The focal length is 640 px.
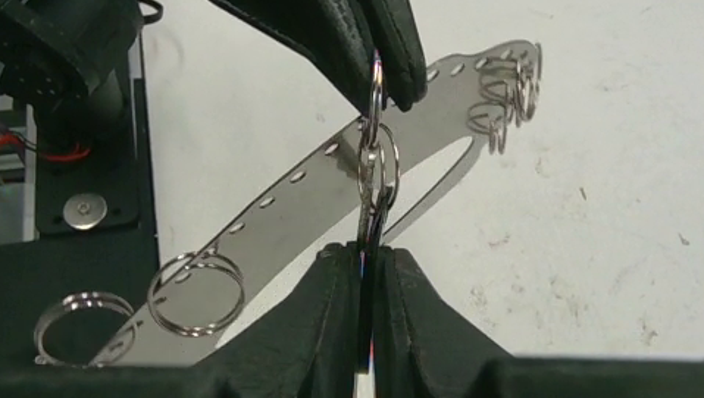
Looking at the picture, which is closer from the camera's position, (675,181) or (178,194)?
(178,194)

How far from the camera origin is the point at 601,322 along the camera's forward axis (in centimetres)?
48.4

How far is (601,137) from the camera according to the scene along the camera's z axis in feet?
1.862

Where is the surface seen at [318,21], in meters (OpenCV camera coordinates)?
(-0.007, -0.038, 0.136)

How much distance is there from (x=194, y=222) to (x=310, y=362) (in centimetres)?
41.9

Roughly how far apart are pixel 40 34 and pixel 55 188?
141 mm

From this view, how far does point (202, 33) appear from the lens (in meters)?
0.570

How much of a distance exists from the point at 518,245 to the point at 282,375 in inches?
17.89

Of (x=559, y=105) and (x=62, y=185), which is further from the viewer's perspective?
(x=559, y=105)

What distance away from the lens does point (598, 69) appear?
607 millimetres

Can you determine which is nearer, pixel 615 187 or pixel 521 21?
pixel 615 187

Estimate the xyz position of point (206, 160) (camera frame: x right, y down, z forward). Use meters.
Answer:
(-0.114, -0.030, 0.509)

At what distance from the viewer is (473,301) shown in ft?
1.572

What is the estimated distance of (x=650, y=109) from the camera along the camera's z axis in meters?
0.592

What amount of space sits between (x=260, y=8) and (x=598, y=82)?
1.690 feet

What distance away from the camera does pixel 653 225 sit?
20.91 inches

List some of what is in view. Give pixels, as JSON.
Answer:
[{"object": "keyring", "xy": [388, 168]}]

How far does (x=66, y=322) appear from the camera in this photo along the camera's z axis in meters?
0.434
